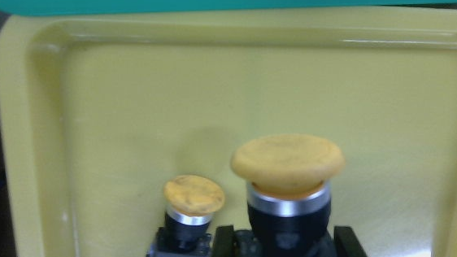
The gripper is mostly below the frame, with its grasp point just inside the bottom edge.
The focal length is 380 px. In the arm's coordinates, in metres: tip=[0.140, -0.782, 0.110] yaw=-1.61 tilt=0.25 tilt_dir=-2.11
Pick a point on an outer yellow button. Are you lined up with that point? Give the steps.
Outer yellow button: at (288, 165)
Going straight down, the gripper lands at: (284, 251)
Gap right in the image ≈ -0.003 m
Gap up in the image ≈ 0.045 m
Image right, in the arm's axes = (cos(yaw), sin(yaw)) = (cos(-1.61), sin(-1.61)) = (-0.039, -0.999)
Image up, in the arm's axes = (-sin(yaw), cos(yaw)) = (0.999, -0.039)
Move = gap right × image right + gap up × image up = -0.003 × (-0.039, -0.999) + 0.045 × (0.999, -0.039) = (0.045, 0.001) m
Target = tip + move = (0.140, -0.782) + (0.045, 0.001) = (0.185, -0.781) m
Length of the move = √(0.045² + 0.001²) = 0.045 m
Lined up (within 0.02 m)? 0.045 ≥ 0.02, so no
